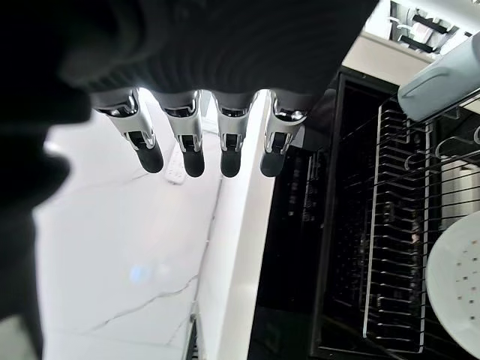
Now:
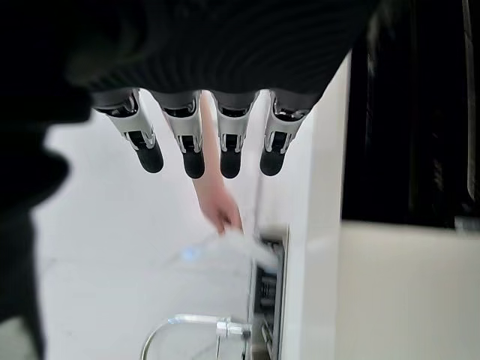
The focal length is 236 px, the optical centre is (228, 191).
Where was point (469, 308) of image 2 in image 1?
out of view
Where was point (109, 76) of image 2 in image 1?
on the gripper
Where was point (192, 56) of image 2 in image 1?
on the gripper
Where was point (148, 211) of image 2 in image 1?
[76, 253]
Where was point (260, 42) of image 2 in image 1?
on the gripper
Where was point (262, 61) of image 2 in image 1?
on the gripper
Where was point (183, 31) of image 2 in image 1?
on the gripper
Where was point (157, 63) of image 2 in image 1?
on the gripper
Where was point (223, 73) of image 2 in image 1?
on the gripper
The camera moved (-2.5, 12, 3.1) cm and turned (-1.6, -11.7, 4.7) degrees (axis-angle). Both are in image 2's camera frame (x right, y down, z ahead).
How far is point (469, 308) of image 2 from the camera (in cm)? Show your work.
In image 1: out of view, so can't triangulate
Estimated depth ≈ 32.3 cm
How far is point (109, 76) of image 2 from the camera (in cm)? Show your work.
In image 1: it moves with the camera, so can't triangulate
Estimated depth ≈ 5.9 cm
